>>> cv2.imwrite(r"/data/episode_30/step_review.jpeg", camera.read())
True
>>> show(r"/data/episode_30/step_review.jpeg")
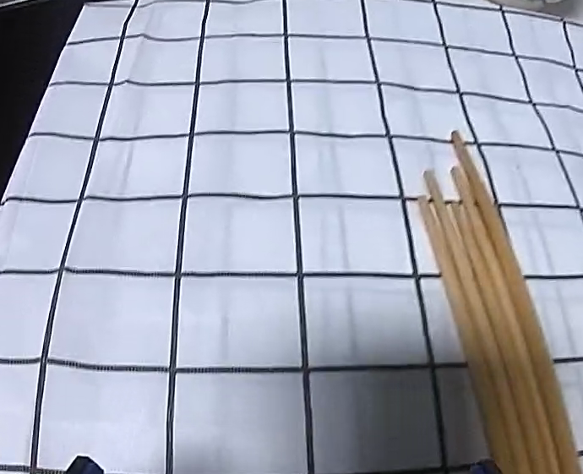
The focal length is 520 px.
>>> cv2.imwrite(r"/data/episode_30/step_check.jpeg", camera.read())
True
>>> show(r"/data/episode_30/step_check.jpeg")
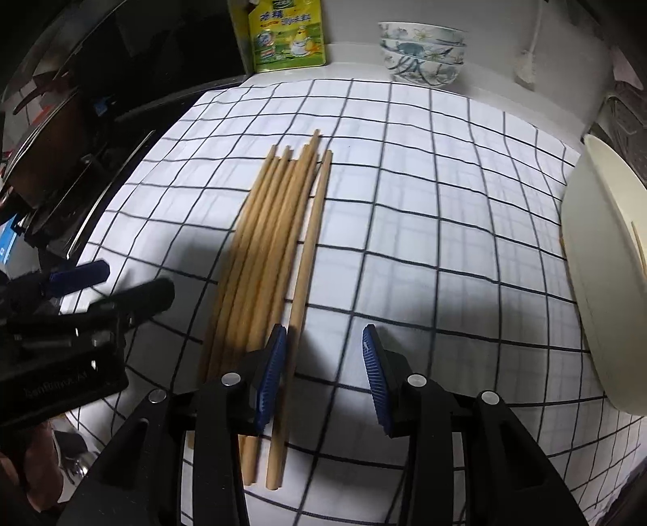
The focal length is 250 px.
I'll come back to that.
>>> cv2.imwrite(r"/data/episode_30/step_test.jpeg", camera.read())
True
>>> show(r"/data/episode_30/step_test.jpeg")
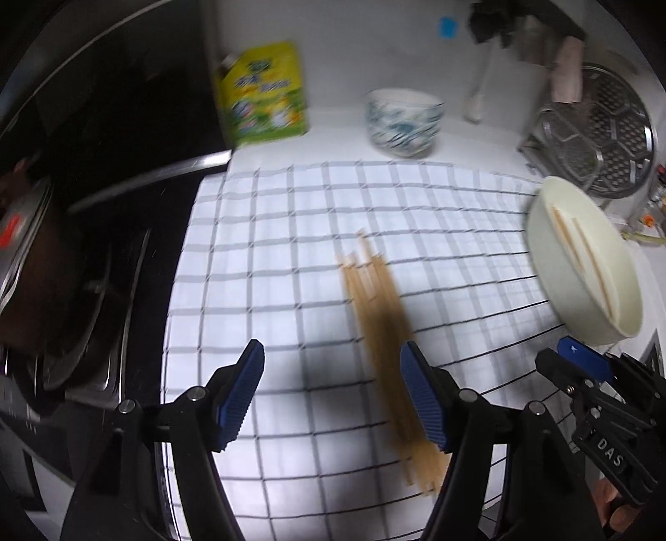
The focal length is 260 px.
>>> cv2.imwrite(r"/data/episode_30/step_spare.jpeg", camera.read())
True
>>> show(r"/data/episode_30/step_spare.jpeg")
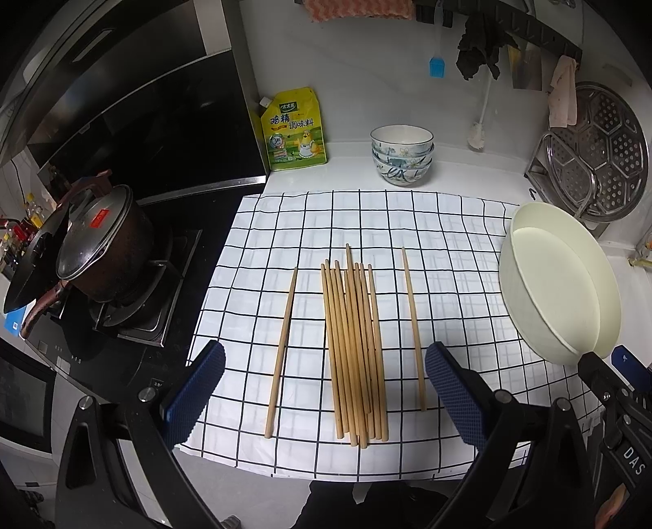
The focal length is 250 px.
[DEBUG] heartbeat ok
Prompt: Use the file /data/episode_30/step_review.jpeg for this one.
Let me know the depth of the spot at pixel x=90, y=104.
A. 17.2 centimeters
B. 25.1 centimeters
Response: B. 25.1 centimeters

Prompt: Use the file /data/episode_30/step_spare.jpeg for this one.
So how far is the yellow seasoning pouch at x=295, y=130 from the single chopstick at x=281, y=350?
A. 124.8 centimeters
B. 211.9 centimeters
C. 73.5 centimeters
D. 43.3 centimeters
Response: D. 43.3 centimeters

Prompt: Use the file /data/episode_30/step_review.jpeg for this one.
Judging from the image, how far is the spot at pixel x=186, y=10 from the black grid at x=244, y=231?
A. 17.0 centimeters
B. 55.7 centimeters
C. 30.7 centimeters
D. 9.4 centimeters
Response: A. 17.0 centimeters

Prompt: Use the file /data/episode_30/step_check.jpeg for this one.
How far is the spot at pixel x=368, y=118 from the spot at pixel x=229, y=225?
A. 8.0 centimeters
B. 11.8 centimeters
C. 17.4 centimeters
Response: C. 17.4 centimeters

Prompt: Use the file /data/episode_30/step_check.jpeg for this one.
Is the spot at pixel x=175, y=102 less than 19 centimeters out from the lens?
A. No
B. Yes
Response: A. No

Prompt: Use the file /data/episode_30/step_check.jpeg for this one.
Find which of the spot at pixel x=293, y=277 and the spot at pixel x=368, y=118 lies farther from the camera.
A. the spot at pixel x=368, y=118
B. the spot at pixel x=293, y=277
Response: A. the spot at pixel x=368, y=118

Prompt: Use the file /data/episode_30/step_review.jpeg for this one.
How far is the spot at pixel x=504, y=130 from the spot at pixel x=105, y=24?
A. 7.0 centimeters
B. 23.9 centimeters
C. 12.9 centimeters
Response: B. 23.9 centimeters

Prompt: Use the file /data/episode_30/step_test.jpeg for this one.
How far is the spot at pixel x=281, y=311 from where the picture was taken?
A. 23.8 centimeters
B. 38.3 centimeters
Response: A. 23.8 centimeters

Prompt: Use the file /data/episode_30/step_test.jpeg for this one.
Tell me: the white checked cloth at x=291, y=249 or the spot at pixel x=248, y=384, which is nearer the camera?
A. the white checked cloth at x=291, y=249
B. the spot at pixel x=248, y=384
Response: B. the spot at pixel x=248, y=384

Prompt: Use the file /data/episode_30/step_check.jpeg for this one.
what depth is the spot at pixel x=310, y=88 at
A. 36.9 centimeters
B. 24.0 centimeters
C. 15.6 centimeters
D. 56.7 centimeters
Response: B. 24.0 centimeters

